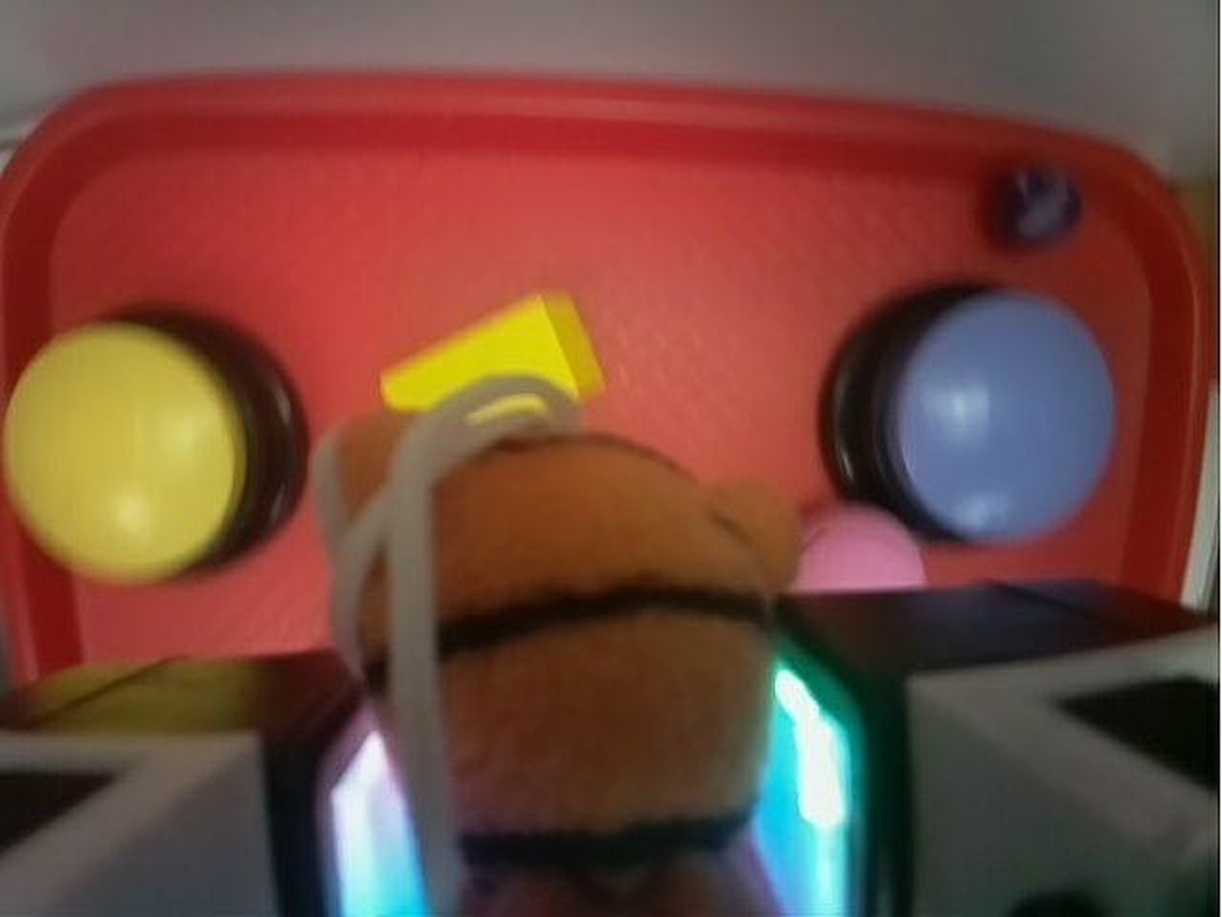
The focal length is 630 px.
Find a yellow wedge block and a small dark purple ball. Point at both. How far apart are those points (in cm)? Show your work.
Yellow wedge block: at (497, 354), depth ~ 17.4 cm
Small dark purple ball: at (1037, 197), depth ~ 17.3 cm
Gap in the image plane ~ 16.4 cm
Depth gap = 17.4 - 17.3 = 0.1 cm
Straight-line distance = sqrt(gap in the image plane**2 + depth gap**2) = sqrt(16.4**2 + 0.1**2) = 16.4 cm
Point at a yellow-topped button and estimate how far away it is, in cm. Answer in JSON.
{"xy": [126, 449], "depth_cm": 16.2}
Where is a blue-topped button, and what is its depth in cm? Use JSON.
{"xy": [991, 411], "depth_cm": 16.7}
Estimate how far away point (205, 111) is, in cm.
16.9
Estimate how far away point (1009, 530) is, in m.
0.176
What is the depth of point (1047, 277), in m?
0.200
